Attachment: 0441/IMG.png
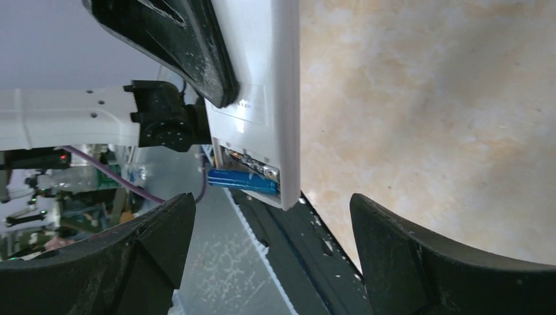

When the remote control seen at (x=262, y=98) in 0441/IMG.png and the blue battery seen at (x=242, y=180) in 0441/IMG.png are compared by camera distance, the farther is the blue battery.
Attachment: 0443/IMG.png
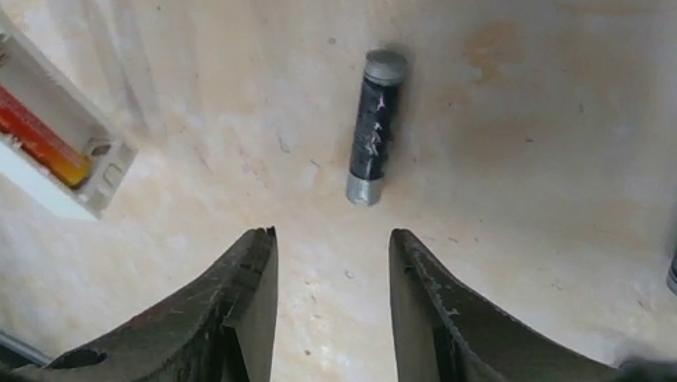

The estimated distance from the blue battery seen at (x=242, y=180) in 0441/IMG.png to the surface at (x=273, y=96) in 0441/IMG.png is 5.6cm.
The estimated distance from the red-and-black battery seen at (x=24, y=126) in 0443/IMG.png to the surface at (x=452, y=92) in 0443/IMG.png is 11.8cm.
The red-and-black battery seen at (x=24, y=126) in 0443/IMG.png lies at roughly 16.7cm from the camera.
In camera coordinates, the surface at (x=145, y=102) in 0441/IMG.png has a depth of 36.1cm.
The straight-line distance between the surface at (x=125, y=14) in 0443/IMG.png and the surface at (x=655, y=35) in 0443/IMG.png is 15.4cm.
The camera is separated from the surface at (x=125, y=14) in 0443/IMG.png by 19.1cm.
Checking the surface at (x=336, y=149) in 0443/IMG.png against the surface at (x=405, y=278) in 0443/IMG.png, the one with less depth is the surface at (x=405, y=278) in 0443/IMG.png.
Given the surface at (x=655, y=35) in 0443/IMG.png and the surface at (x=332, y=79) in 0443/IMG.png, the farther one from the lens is the surface at (x=332, y=79) in 0443/IMG.png.
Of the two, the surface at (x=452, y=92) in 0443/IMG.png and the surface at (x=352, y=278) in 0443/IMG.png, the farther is the surface at (x=352, y=278) in 0443/IMG.png.
